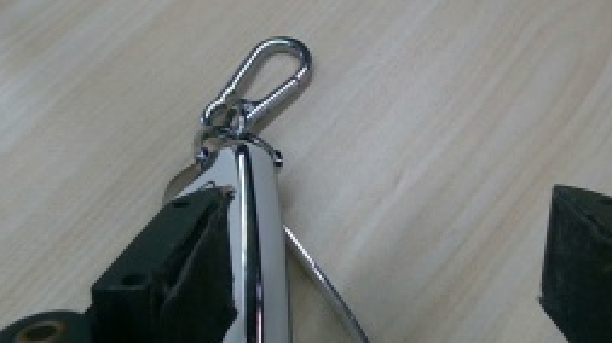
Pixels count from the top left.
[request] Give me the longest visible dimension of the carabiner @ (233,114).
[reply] Maybe 4.1 centimeters.
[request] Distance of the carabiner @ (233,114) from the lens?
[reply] About 16.9 centimeters from the camera.
